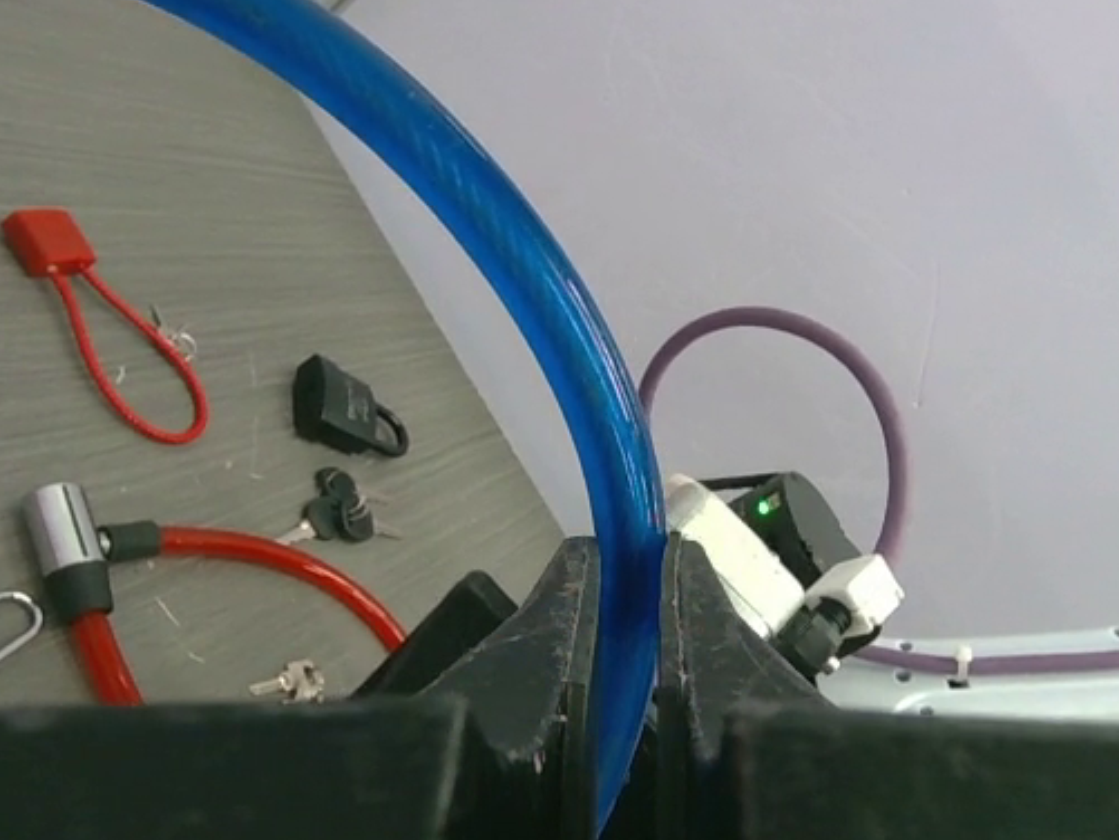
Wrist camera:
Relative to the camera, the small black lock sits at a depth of 56 centimeters.
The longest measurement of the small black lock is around 9 centimeters.
